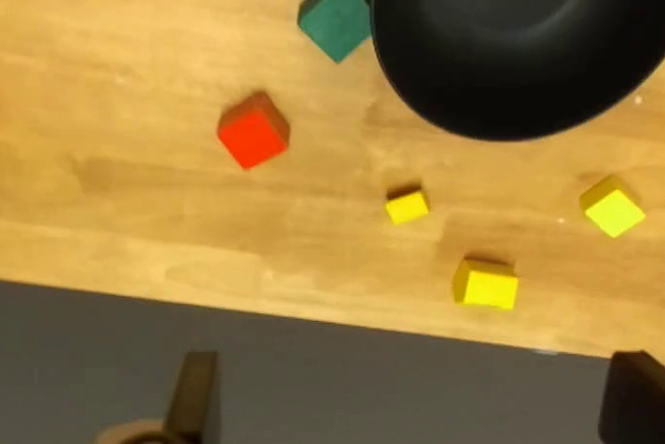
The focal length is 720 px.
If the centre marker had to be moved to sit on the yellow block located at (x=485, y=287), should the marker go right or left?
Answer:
right
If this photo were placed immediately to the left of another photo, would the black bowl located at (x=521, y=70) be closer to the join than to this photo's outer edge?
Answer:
yes
